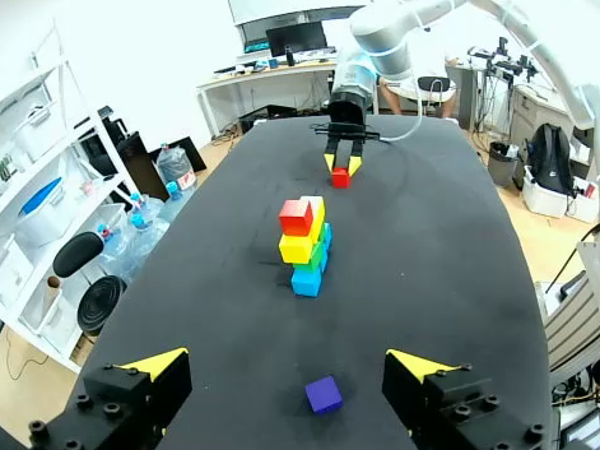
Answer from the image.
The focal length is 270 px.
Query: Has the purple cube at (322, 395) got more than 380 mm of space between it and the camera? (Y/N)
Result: N.
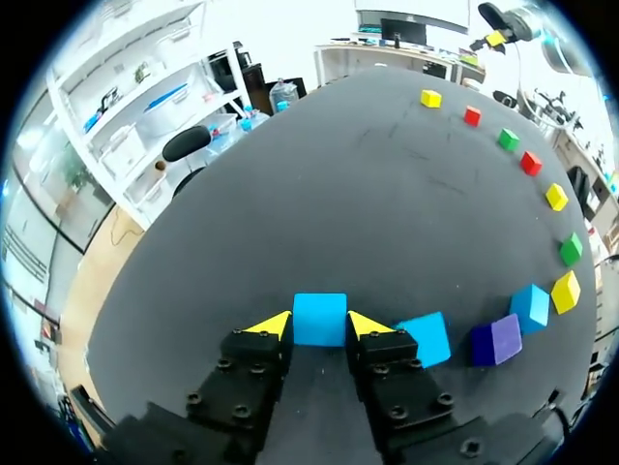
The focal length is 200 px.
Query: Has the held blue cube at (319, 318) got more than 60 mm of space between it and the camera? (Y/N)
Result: Y.
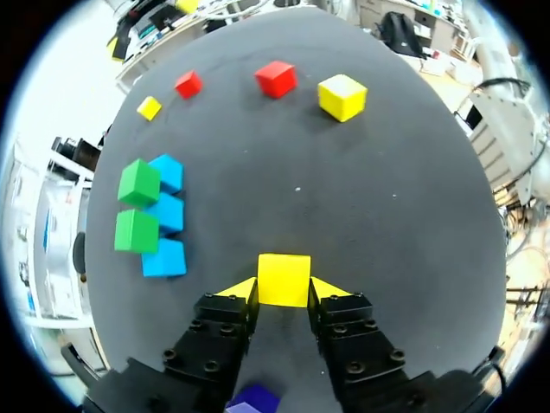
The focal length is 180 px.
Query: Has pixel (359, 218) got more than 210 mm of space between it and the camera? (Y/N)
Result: N.
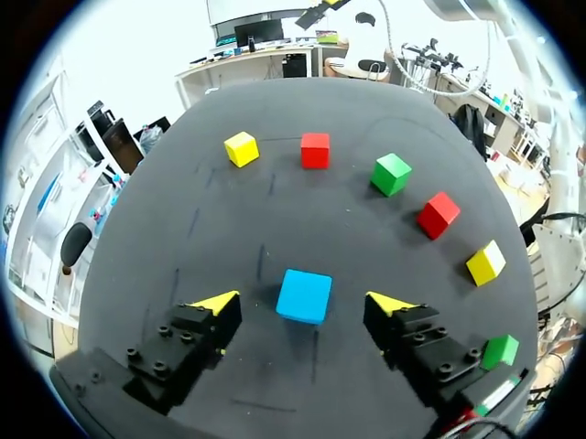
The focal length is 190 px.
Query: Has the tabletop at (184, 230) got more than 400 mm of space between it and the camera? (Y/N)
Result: N.
